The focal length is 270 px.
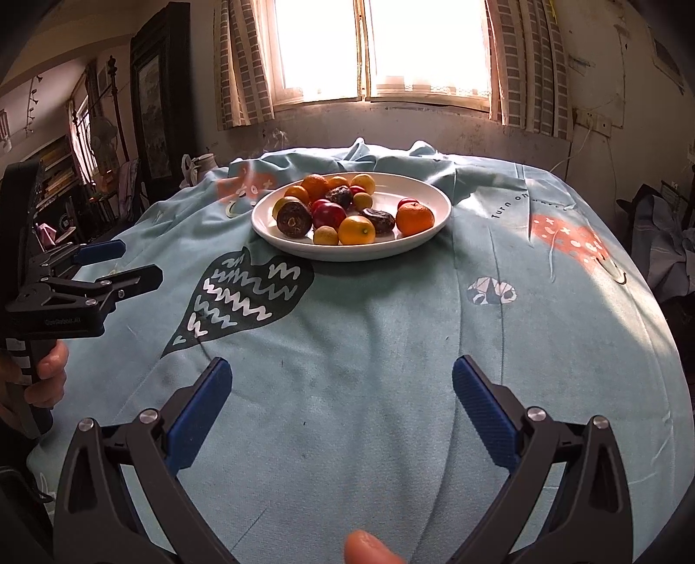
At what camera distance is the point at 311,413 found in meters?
0.155

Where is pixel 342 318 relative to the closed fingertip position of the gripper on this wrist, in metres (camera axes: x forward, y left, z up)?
(0.085, 0.002, 0.008)

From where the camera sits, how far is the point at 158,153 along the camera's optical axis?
4.213ft

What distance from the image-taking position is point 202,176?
0.974m

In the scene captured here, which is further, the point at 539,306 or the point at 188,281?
the point at 188,281

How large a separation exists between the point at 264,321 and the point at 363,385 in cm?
10.7

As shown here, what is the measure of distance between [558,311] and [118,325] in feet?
1.480

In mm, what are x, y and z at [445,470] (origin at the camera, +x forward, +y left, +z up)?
(105, -53, -97)

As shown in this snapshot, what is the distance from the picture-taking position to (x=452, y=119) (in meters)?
0.880

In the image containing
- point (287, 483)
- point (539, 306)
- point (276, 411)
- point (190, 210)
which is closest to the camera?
point (287, 483)

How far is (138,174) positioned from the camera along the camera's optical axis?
1.404 metres

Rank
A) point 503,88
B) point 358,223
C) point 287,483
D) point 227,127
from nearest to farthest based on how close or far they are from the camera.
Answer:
point 287,483 → point 358,223 → point 503,88 → point 227,127

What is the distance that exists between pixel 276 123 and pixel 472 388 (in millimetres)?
1439

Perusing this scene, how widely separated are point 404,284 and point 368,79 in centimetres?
106.0

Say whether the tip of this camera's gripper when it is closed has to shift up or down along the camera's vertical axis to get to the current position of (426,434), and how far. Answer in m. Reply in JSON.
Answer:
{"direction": "down", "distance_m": 0.048}

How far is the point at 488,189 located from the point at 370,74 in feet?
2.850

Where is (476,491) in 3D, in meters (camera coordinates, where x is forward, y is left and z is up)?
(0.094, -0.069, -0.109)

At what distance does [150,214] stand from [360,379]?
1.839ft

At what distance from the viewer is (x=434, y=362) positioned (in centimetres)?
16.9

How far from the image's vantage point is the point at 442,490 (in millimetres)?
96

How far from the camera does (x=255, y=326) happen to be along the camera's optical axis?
0.220 metres

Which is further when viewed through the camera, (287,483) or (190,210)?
(190,210)

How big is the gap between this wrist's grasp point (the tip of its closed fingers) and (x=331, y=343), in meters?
0.069

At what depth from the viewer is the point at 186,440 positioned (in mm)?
63

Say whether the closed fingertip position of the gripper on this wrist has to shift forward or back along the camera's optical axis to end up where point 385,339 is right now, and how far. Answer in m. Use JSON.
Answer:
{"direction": "forward", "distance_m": 0.061}

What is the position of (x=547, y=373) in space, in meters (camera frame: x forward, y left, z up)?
(0.140, -0.144, -0.064)

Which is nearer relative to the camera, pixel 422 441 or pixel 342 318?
pixel 422 441
